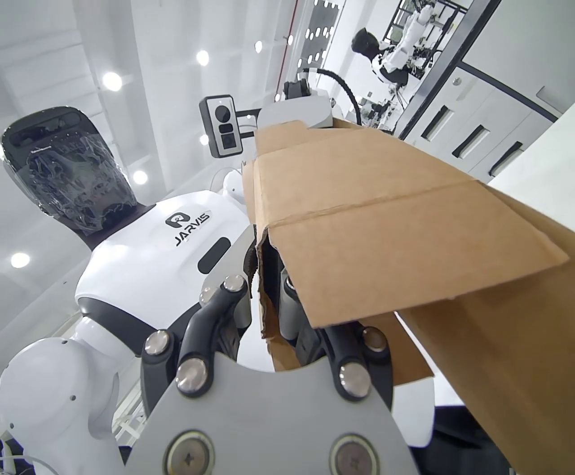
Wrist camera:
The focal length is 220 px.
Compute the depth of the point at (175,185) in camera coordinates.
Answer:
Estimated at 417.3 centimetres.
Between the point at (59,352) and the point at (68,131), what's the distance?
Answer:
31.9 centimetres
ok so the point at (96,414) and the point at (68,131), which one is further away from the camera in this shot
Answer:
It would be the point at (68,131).
How far is the point at (485,54) located from the point at (432,84)?
Answer:
They're about 16.2 centimetres apart.
the point at (73,152) or the point at (59,352) nearer to camera
Answer:
That's the point at (59,352).
